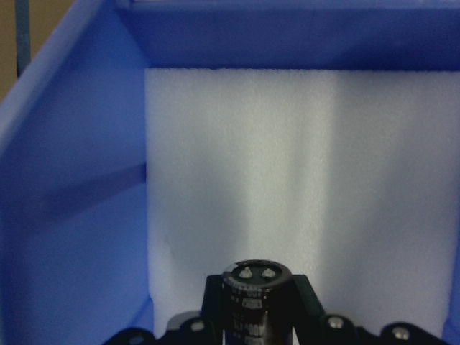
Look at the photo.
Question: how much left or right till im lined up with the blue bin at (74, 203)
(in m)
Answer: Left 0.076 m

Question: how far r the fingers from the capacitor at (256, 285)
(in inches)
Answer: 1.4 in

